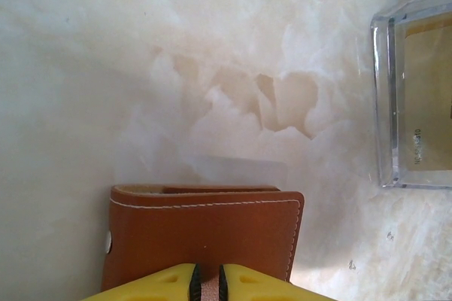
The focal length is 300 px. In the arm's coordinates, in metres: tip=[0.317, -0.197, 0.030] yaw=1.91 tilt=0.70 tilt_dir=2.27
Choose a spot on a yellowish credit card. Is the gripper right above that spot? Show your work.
Yellowish credit card: pixel (425, 99)
Spot straight below the gripper: (204, 274)
Error right in the image ≈ 0.152 m
Error up in the image ≈ 0.056 m
Image right, in the arm's axes = (cos(yaw), sin(yaw)) = (cos(1.91), sin(1.91)) = (-0.333, 0.943)
Image up, in the arm's axes = (-sin(yaw), cos(yaw)) = (-0.943, -0.333)
Move = error right × image right + error up × image up = 0.152 × (-0.333, 0.943) + 0.056 × (-0.943, -0.333) = (-0.103, 0.125) m
Target = tip + move = (0.317, -0.197) + (-0.103, 0.125) = (0.214, -0.072) m
Distance to move = √((-0.103)² + 0.125²) = 0.162 m
Lined up (within 0.02 m)? 0.162 ≥ 0.02, so no
